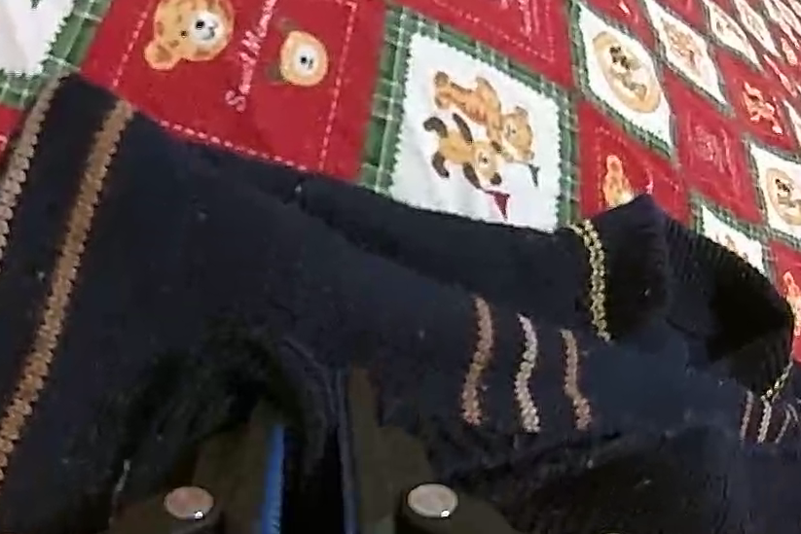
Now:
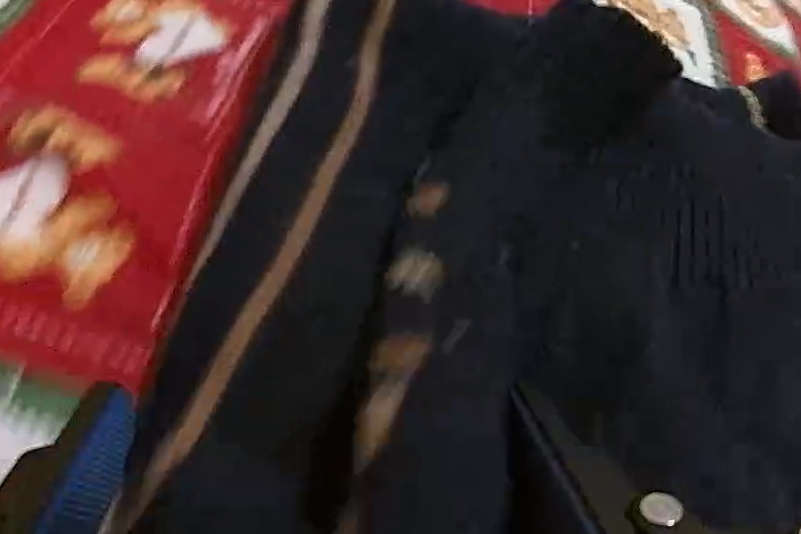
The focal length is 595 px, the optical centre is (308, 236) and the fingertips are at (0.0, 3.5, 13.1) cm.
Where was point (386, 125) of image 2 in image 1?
[85, 366]
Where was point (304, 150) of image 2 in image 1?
out of view
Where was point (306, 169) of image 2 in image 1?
out of view
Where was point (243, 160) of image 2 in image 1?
out of view
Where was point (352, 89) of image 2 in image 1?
[41, 319]
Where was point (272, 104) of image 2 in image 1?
out of view
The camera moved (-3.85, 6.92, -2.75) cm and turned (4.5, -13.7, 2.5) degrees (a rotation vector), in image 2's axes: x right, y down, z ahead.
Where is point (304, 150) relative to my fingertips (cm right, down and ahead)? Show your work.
Match in image 1: out of view, so can't triangulate
Depth by eye ≈ 13.9 cm
Right of the camera = (x - centre x) × depth / focal length = (304 - 308) × 13.9 / 595 = -0.1 cm
Down from the camera = (y - centre y) × depth / focal length = (150 - 236) × 13.9 / 595 = -2.0 cm
From the fingertips = (right, down, depth) - fingertips = (-0.1, -2.0, 13.9) - (0.0, 3.5, 13.1) = (-0.1, -5.5, 0.8) cm
If I closed now, would that point be between the fingertips? no
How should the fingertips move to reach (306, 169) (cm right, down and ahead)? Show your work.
Match in image 1: out of view, so can't triangulate
Depth by eye ≈ 13.6 cm
Right of the camera = (x - centre x) × depth / focal length = (306 - 308) × 13.6 / 595 = 0.0 cm
Down from the camera = (y - centre y) × depth / focal length = (169 - 236) × 13.6 / 595 = -1.5 cm
From the fingertips = (right, down, depth) - fingertips = (0.0, -1.5, 13.6) - (0.0, 3.5, 13.1) = (0.0, -5.0, 0.5) cm
If I closed now, would that point be between the fingertips? no
